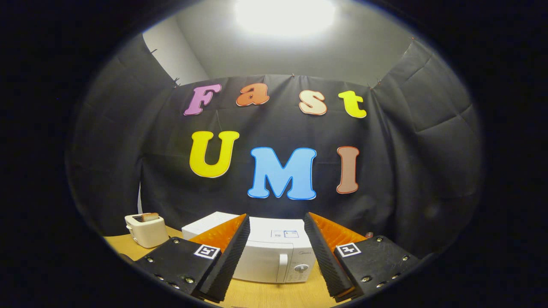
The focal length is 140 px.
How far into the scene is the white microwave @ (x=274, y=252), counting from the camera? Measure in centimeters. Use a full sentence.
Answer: The z-distance from the camera to the white microwave @ (x=274, y=252) is 29.3 cm.
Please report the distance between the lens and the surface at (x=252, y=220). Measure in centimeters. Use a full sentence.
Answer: The depth of the surface at (x=252, y=220) is 49.5 cm.
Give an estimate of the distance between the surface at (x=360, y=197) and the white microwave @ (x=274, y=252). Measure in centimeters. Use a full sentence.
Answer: Taking depth into account, the surface at (x=360, y=197) and the white microwave @ (x=274, y=252) are 58.4 cm apart.
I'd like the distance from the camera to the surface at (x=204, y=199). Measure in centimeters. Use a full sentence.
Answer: The distance between the lens and the surface at (x=204, y=199) is 63.8 cm.
